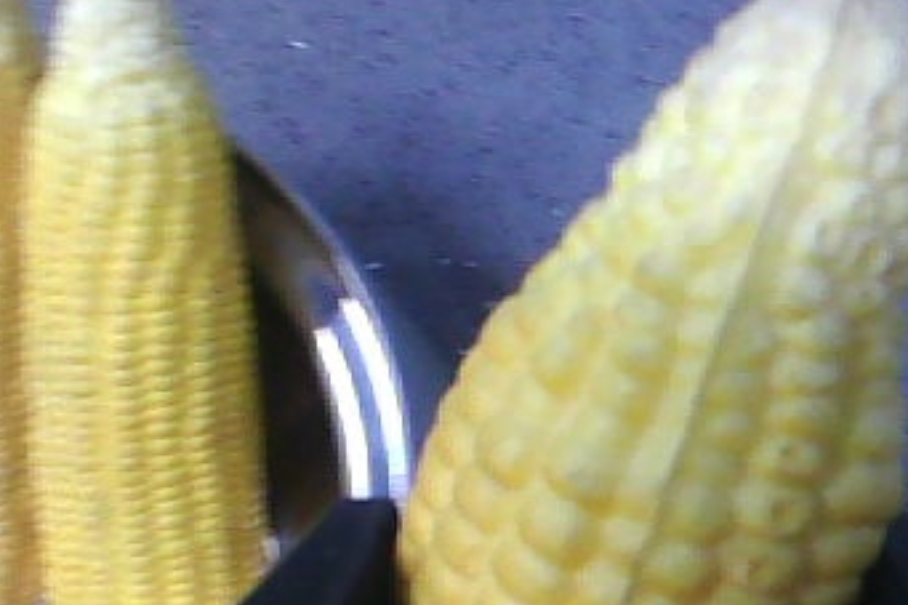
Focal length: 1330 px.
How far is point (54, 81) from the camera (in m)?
0.28
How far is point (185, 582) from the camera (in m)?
0.31
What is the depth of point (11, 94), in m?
0.29
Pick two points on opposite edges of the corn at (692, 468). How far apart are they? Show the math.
Actual span ≈ 3.7 cm
Edge pixels: (436, 428), (901, 501)
Span in the image = √((901 − 436)² + (501 − 428)²) = 471 px
